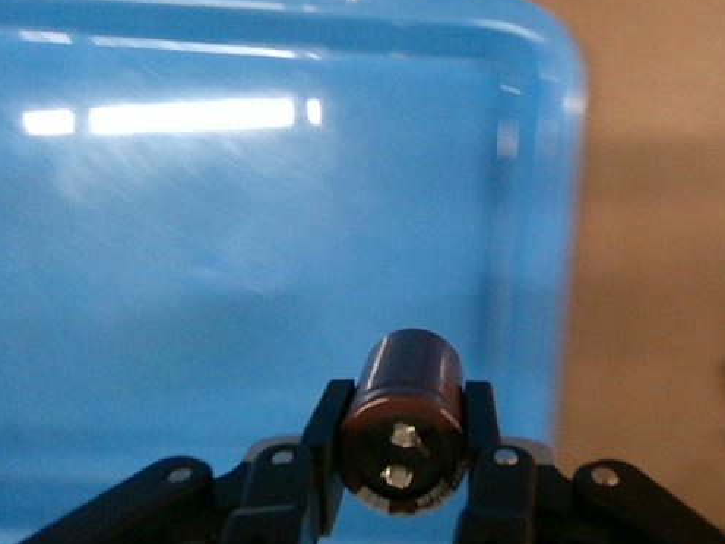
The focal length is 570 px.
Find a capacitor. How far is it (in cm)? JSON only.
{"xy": [401, 439], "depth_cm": 12.8}
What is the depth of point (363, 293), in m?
0.276
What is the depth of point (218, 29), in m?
0.248
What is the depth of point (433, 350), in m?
0.155
